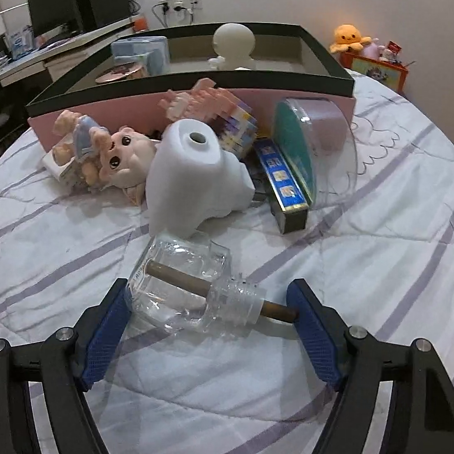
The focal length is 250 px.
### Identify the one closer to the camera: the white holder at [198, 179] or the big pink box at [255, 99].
The white holder.

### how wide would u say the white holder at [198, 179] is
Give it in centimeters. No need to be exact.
5 centimeters.

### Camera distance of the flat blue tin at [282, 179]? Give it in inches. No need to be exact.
5 inches.

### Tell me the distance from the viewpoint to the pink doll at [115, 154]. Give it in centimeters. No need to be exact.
15 centimeters.

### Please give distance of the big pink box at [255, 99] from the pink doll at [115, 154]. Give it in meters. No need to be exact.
0.10 meters.

